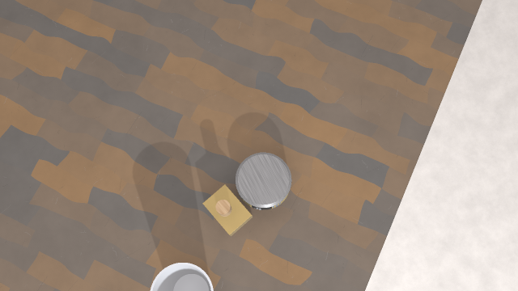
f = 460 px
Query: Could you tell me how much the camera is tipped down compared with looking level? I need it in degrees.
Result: 75°
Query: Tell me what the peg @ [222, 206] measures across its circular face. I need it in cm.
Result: 2.1 cm
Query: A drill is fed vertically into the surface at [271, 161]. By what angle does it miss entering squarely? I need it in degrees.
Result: 1°
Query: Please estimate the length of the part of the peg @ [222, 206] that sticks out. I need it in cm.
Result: 3.0 cm
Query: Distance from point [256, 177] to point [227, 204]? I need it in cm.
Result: 6.7 cm
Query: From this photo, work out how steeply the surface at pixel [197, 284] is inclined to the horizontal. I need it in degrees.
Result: 0°
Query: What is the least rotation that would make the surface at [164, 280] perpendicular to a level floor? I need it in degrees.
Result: 9°
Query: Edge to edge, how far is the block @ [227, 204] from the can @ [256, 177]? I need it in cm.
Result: 0.6 cm
